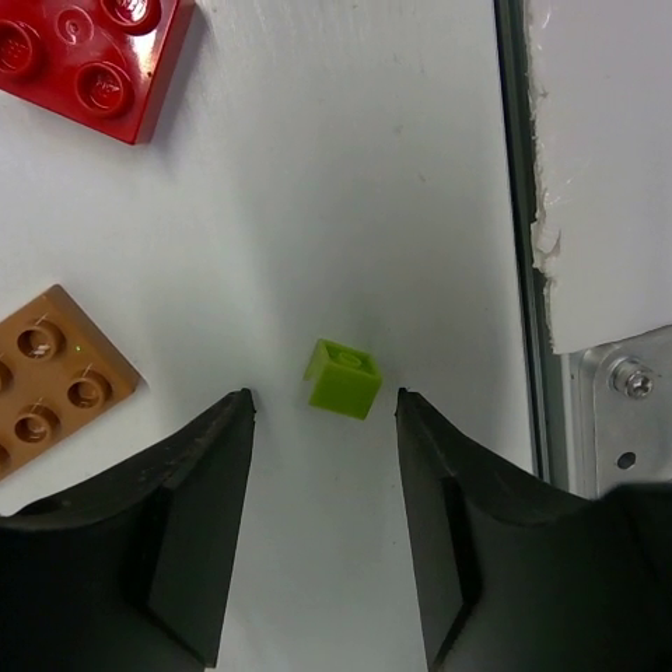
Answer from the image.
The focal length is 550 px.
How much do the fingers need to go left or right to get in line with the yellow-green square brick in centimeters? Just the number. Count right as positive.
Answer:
0.7
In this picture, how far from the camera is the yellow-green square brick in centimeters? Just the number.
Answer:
14.3
